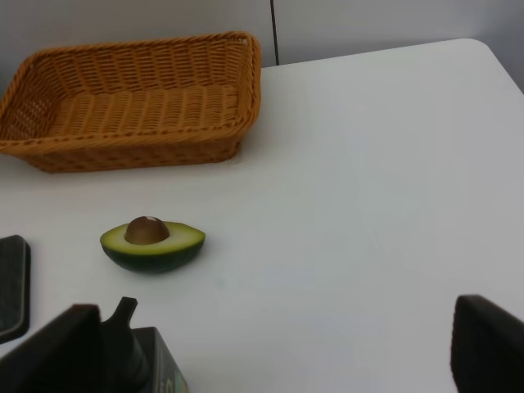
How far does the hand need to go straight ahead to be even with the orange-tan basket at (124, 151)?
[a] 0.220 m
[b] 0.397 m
b
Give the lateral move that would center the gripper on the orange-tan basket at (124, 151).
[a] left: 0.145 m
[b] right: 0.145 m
a
